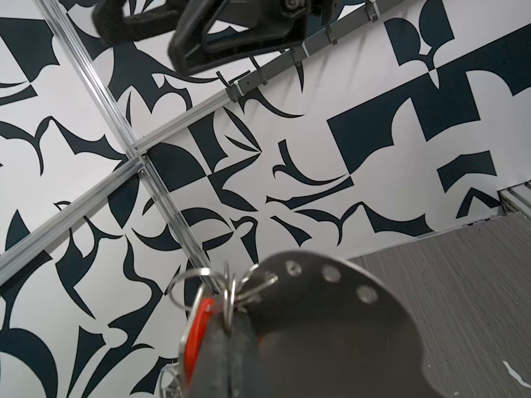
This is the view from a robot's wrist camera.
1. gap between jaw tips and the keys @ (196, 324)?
about 0.013 m
